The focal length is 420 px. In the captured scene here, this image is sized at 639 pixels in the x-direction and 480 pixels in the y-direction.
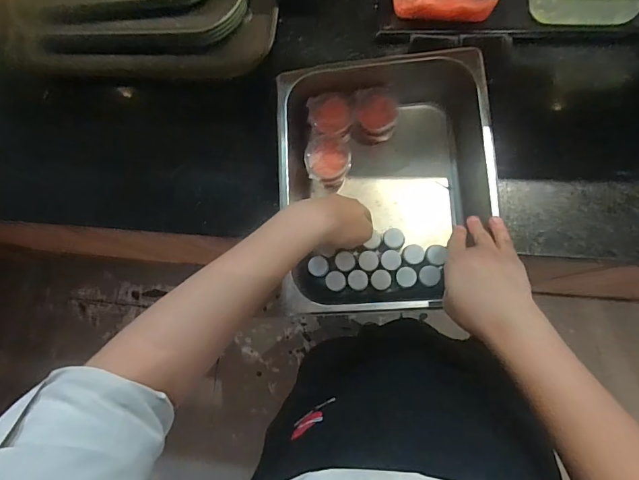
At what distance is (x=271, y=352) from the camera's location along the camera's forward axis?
143.9cm

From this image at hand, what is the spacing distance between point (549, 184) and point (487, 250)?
8.30 inches

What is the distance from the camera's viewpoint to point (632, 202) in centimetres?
54.9

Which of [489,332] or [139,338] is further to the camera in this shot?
[489,332]

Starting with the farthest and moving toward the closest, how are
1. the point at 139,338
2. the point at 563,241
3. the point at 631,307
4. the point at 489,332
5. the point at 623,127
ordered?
the point at 631,307 > the point at 623,127 > the point at 563,241 > the point at 489,332 > the point at 139,338

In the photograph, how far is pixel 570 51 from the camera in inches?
27.58

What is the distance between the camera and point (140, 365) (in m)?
0.332

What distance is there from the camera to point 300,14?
2.142 ft

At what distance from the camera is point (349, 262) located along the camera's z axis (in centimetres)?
54.3

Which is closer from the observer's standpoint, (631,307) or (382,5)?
(382,5)

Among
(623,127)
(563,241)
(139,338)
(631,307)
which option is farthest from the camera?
(631,307)

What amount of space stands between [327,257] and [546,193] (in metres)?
0.316

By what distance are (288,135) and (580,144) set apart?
518 mm

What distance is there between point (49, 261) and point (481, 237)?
1557mm

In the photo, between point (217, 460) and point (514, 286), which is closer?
point (514, 286)

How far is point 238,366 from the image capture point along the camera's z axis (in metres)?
1.445

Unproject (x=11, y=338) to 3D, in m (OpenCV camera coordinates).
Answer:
(-1.127, 0.358, 1.532)

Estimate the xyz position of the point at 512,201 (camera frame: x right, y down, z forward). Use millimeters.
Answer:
(267, -54, 581)

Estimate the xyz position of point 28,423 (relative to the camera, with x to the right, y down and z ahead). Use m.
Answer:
(-0.190, 0.120, 0.274)

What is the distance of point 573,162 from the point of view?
28.73 inches

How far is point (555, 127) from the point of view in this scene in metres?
0.752

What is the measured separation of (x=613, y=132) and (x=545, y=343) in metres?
0.479

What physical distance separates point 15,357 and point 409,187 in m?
1.607
